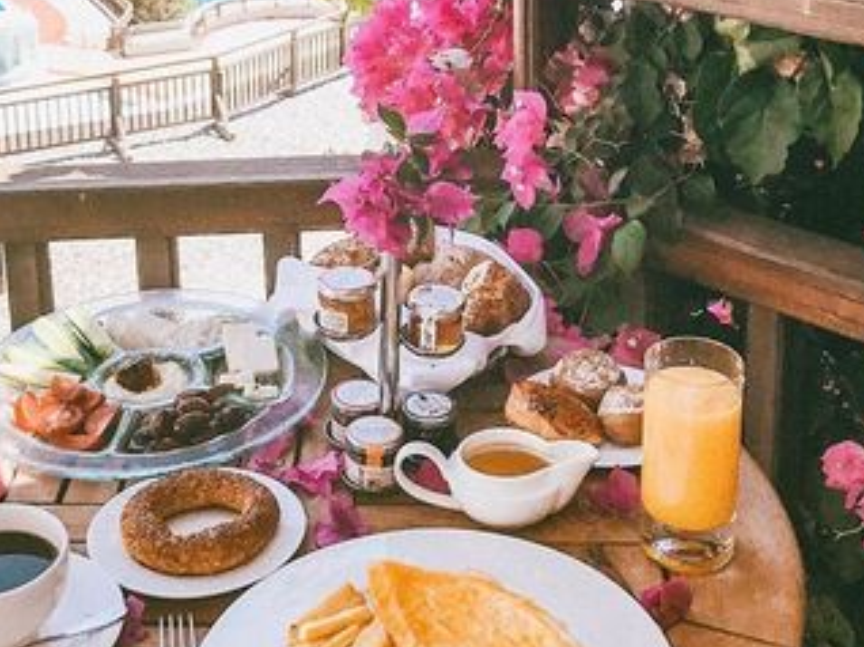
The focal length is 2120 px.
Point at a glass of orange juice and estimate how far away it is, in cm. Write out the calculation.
Location: (691, 452)
Edge pixels: (688, 572), (694, 335)
Size in the image = sqrt((694 - 688)^2 + (572 - 335)^2) = 237 px
Physical size: about 14.7 cm
Depth = focal length * physical size / size in the image = 2120 * 14.7 / 237 = 131.5 cm
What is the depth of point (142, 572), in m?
1.277
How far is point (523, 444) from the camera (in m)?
1.374
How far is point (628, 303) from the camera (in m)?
1.701
